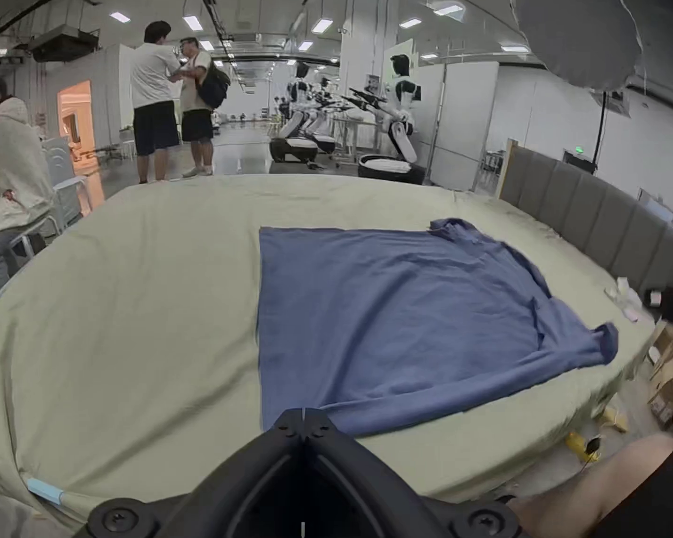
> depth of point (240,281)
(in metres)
0.390
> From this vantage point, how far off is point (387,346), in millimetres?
312
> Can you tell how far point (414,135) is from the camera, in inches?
152.2
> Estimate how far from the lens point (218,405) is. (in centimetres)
21.4
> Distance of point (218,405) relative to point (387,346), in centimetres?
20.2
